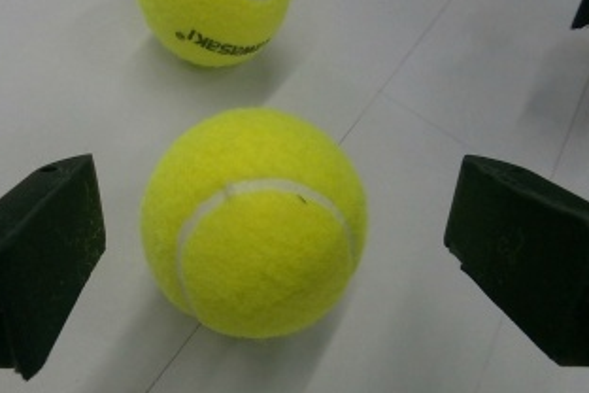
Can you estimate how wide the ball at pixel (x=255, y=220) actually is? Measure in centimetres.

Roughly 5.8 centimetres.

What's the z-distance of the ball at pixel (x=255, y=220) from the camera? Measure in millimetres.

Roughly 93 millimetres.

